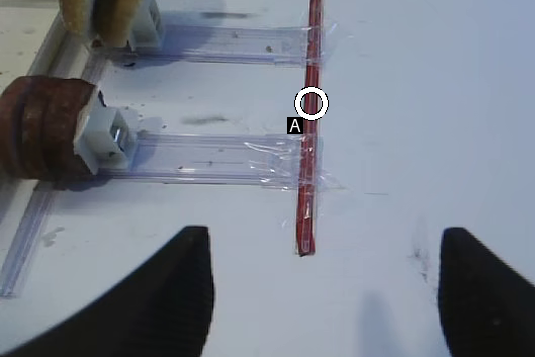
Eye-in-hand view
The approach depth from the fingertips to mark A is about 10 inches.
